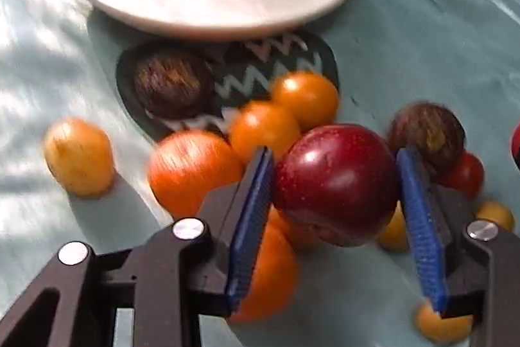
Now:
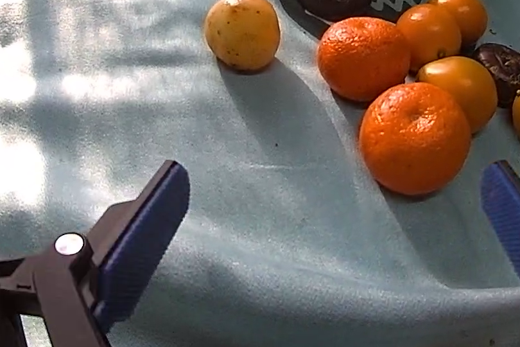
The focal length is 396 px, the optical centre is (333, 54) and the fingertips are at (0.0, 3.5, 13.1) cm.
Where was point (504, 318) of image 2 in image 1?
out of view
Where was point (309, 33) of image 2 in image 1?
[150, 138]
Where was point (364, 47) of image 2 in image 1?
[187, 177]
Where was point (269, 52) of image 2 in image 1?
[103, 178]
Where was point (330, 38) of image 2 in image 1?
[153, 167]
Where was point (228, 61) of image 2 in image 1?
[70, 190]
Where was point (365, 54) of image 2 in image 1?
[188, 185]
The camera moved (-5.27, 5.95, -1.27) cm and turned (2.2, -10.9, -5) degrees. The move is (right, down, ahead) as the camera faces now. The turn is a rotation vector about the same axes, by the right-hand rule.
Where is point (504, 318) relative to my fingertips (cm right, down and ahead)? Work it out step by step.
Match in image 1: out of view, so can't triangulate
Depth: about 11.6 cm
Right of the camera: about 6.6 cm
Down from the camera: about 10.1 cm
Offset = (right, down, depth) - fingertips = (6.6, 10.1, 11.6) - (0.0, 3.5, 13.1) = (6.6, 6.6, -1.5) cm
If I closed now, would that point be between the fingertips? no
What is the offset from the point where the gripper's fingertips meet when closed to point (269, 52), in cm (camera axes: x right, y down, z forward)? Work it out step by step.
Match in image 1: (103, 178)
Lens distortion: too large to triangulate
Depth: about 18.8 cm
Right of the camera = (x - centre x) * depth / focal length = (269 - 333) * 18.8 / 396 = -3.0 cm
Down from the camera = (y - centre y) * depth / focal length = (52 - 54) * 18.8 / 396 = -0.1 cm
Offset = (right, down, depth) - fingertips = (-3.0, -0.1, 18.8) - (0.0, 3.5, 13.1) = (-3.0, -3.6, 5.7) cm
If I closed now, would that point be between the fingertips? no
